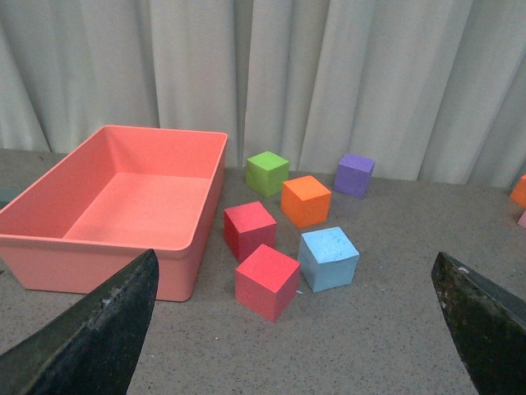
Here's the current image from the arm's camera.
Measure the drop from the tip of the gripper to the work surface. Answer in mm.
roughly 277 mm
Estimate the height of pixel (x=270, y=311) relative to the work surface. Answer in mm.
roughly 20 mm
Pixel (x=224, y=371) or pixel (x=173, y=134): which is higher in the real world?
pixel (x=173, y=134)
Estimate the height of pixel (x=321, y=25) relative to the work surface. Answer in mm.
roughly 290 mm
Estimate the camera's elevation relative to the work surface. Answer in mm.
roughly 352 mm
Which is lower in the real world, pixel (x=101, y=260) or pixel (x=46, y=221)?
pixel (x=46, y=221)
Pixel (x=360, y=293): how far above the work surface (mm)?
roughly 0 mm
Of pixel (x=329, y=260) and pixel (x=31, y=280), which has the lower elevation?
pixel (x=31, y=280)
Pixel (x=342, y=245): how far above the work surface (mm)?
roughly 59 mm
